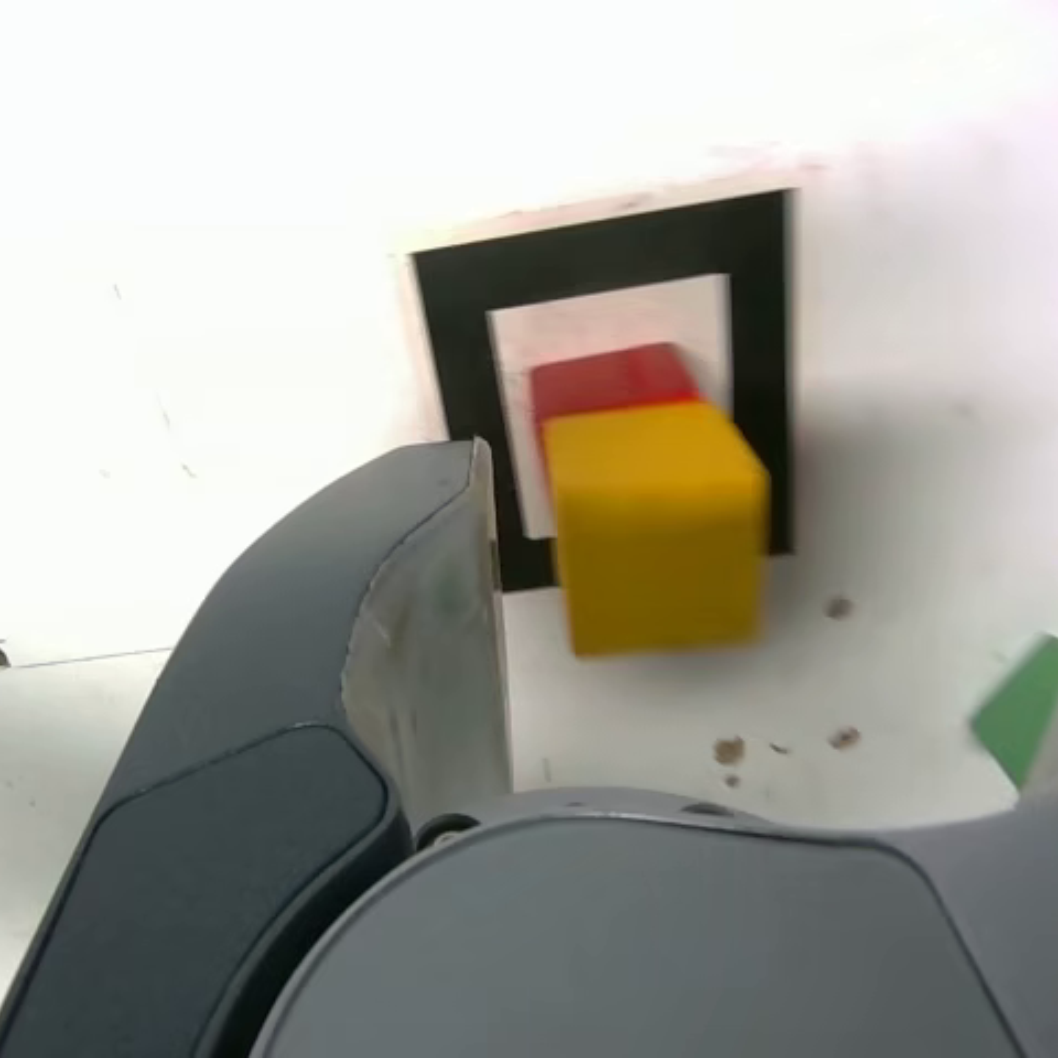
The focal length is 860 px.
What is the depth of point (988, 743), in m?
0.288
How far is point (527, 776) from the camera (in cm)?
30.6
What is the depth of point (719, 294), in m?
0.226
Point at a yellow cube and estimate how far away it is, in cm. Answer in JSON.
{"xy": [660, 486], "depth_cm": 16.5}
